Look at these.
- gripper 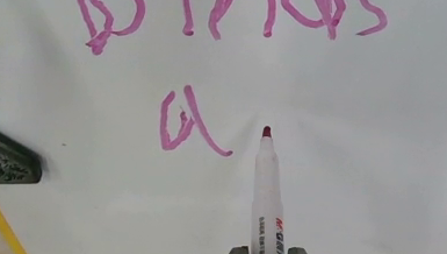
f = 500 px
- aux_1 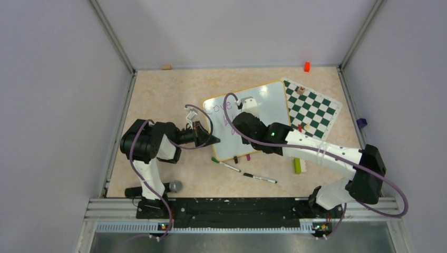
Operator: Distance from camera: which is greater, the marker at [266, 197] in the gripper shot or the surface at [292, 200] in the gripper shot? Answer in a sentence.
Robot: The surface at [292, 200] in the gripper shot is more distant.
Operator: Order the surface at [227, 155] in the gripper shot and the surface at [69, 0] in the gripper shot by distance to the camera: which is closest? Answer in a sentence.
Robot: Pretty sure it's the surface at [69, 0] in the gripper shot.
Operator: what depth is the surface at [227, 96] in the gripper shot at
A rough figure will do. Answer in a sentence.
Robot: It's 200mm away.
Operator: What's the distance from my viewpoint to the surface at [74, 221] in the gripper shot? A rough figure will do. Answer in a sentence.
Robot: That's 258mm.
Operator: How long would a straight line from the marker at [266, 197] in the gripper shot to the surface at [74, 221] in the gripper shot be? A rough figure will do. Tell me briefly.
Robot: ~134mm
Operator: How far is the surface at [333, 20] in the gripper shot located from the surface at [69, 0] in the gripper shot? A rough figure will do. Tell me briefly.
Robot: Around 90mm, point to point.
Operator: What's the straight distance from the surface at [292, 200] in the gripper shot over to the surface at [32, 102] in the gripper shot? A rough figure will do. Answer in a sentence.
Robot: It's about 118mm.
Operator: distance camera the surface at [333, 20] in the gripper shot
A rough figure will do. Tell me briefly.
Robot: 175mm from the camera.
